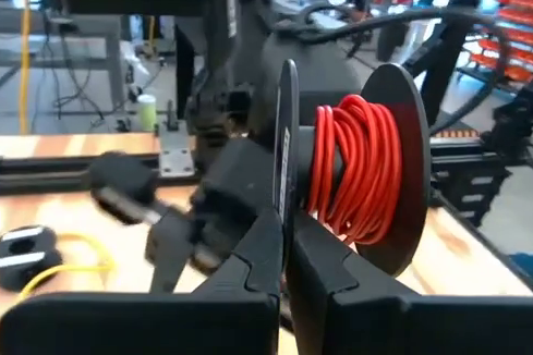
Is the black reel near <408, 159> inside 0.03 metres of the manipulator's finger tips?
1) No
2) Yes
1
